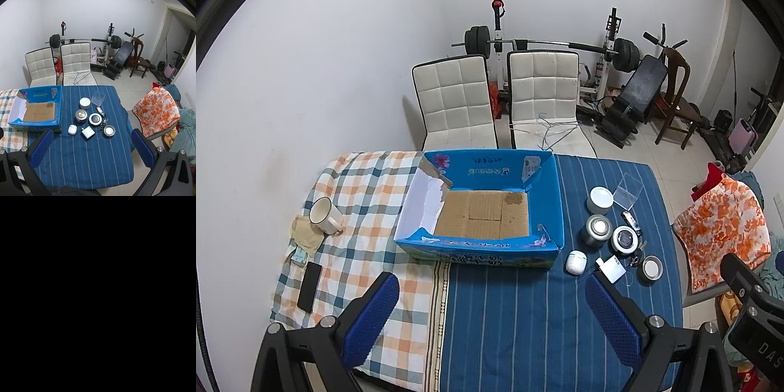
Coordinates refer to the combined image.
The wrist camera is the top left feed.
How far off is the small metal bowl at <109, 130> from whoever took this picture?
The camera sees the small metal bowl at <109, 130> at a depth of 49.3 centimetres.
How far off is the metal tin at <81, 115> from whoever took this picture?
The camera sees the metal tin at <81, 115> at a depth of 50.0 centimetres.
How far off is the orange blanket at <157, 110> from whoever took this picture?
The camera sees the orange blanket at <157, 110> at a depth of 69.1 centimetres.
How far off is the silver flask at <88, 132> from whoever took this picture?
The camera sees the silver flask at <88, 132> at a depth of 46.4 centimetres.
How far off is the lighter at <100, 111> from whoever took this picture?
The camera sees the lighter at <100, 111> at a depth of 57.6 centimetres.
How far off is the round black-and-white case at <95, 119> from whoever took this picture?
The camera sees the round black-and-white case at <95, 119> at a depth of 52.1 centimetres.
